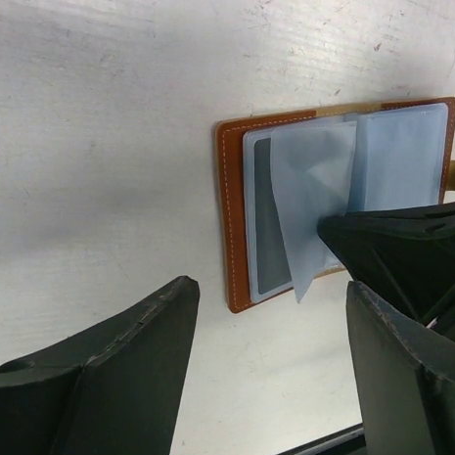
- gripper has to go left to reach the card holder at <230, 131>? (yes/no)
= yes
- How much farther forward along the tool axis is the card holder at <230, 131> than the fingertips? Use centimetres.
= 8
